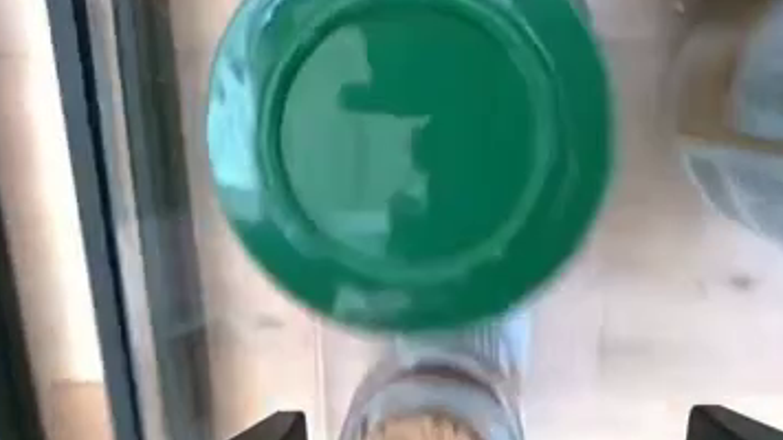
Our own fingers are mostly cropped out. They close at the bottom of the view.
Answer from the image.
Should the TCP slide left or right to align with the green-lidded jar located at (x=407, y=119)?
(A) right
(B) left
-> (B)
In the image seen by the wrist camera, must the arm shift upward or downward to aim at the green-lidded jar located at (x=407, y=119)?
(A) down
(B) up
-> (B)
